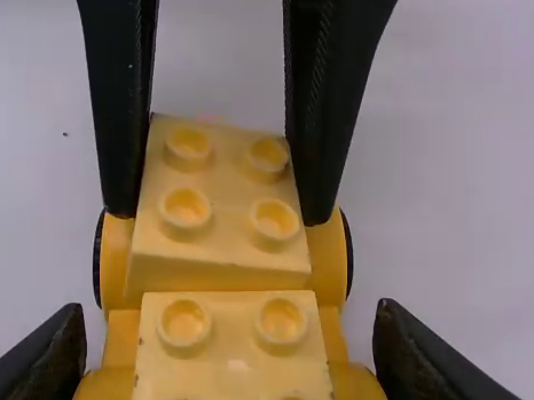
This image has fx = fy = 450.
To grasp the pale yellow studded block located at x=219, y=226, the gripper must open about 32 millimeters.
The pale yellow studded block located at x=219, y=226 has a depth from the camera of 87 millimeters.
